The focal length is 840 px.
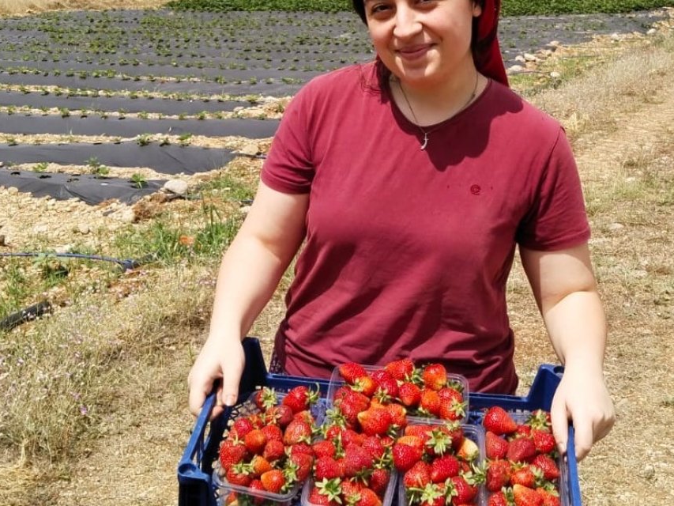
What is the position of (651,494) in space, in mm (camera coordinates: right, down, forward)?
(1192, 917, 3102)

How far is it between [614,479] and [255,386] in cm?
201

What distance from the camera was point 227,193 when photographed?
277 inches

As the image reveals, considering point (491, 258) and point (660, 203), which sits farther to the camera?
point (660, 203)

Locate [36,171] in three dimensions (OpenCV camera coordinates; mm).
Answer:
(-2851, -772, 8243)

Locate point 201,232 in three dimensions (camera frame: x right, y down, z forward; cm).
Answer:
(-89, -13, 559)

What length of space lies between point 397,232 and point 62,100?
10.9 meters

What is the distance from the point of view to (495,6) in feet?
5.40

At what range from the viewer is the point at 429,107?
5.58 ft

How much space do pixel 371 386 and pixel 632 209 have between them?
4991 mm

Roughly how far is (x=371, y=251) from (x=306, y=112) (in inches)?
12.6

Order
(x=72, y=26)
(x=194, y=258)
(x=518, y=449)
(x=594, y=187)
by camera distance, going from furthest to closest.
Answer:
(x=72, y=26) > (x=594, y=187) > (x=194, y=258) > (x=518, y=449)

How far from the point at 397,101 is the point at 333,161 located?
184 mm

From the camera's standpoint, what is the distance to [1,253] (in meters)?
5.80

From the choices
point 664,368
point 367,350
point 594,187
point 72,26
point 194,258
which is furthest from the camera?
point 72,26

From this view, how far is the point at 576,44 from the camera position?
1670 centimetres

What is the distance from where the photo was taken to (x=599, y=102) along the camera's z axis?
977 cm

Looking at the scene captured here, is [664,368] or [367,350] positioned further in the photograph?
[664,368]

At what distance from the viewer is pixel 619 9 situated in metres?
22.6

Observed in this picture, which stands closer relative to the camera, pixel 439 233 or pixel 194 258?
pixel 439 233

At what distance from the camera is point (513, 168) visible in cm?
164

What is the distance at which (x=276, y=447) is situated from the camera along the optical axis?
4.81 ft

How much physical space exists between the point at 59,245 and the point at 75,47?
11.7 metres
